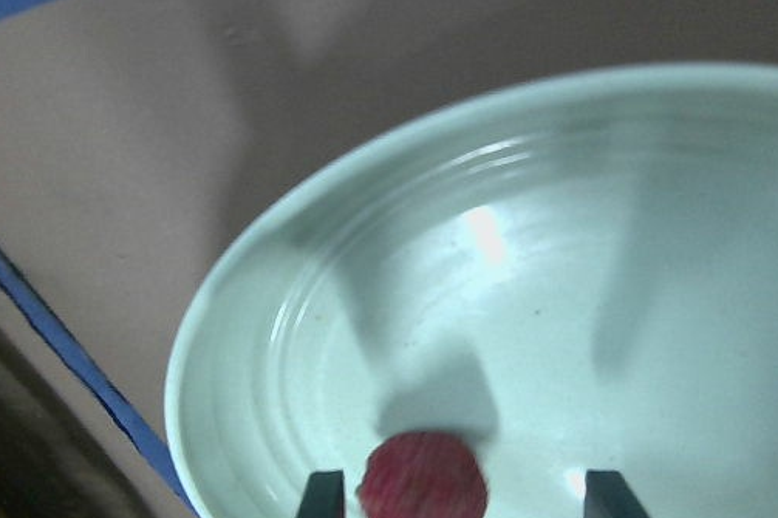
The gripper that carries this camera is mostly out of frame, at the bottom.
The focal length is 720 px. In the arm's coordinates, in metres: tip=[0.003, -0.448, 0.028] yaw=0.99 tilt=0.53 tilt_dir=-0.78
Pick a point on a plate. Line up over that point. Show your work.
Plate: pixel (627, 269)
Going straight down, the gripper lands at: (472, 424)
Gap right in the image ~ 0.028 m
Gap up in the image ~ 0.050 m
Image right, in the arm's axes = (cos(yaw), sin(yaw)) = (cos(0.99), sin(0.99)) = (0.549, 0.836)
Image up, in the arm's axes = (-sin(yaw), cos(yaw)) = (-0.836, 0.549)
Move = gap right * image right + gap up * image up = 0.028 * (0.549, 0.836) + 0.050 * (-0.836, 0.549) = (-0.026, 0.051) m
Goal = tip + move = (0.003, -0.448) + (-0.026, 0.051) = (-0.023, -0.397) m
Distance to move = sqrt((-0.026)**2 + 0.051**2) = 0.057 m
Lined up before moving (within 0.02 m)? 0.057 >= 0.02, so no
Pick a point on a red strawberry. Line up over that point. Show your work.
Red strawberry: pixel (421, 492)
Going straight down, the gripper lands at: (472, 424)
Gap right in the image ~ -0.011 m
Gap up in the image ~ -0.010 m
Image right, in the arm's axes = (cos(yaw), sin(yaw)) = (cos(0.99), sin(0.99)) = (0.549, 0.836)
Image up, in the arm's axes = (-sin(yaw), cos(yaw)) = (-0.836, 0.549)
Move = gap right * image right + gap up * image up = -0.011 * (0.549, 0.836) + (-0.010) * (-0.836, 0.549) = (0.002, -0.015) m
Goal = tip + move = (0.003, -0.448) + (0.002, -0.015) = (0.005, -0.463) m
Distance to move = sqrt(0.002**2 + (-0.015)**2) = 0.015 m
Lined up before moving (within 0.02 m)? 0.015 < 0.02, so yes
